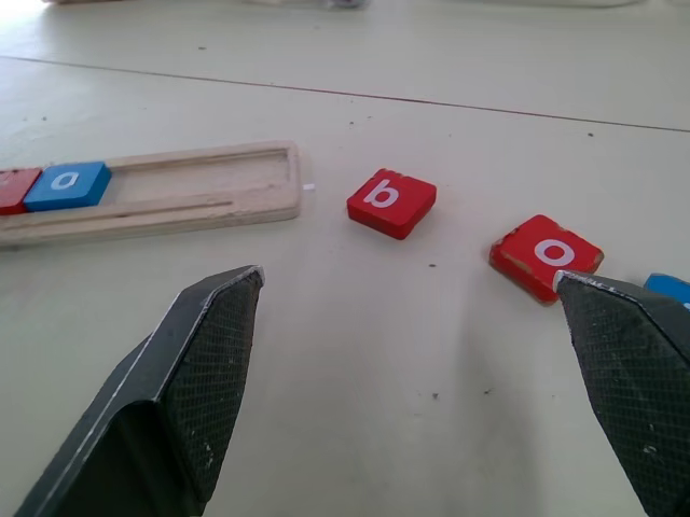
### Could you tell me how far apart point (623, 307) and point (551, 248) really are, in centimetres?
8.8

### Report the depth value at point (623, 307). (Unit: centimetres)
7.7

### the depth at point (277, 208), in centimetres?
19.0

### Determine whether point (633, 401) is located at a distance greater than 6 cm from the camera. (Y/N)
Y

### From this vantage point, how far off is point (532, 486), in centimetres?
11.3

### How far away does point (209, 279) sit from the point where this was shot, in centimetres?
8.9

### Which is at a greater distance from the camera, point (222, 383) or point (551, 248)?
point (551, 248)

